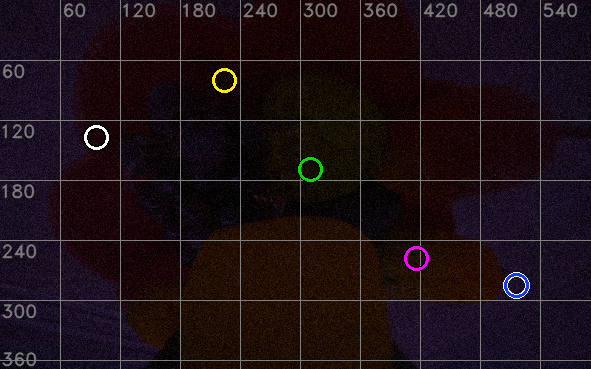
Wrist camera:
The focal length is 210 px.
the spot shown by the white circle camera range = 9.6 centimeters.
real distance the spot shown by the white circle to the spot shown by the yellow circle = 6.5 centimeters.
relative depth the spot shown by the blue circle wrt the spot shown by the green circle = 20.7 centimeters.
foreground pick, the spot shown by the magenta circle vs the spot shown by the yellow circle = The spot shown by the yellow circle.
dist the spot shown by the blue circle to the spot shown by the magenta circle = 31.4 centimeters.
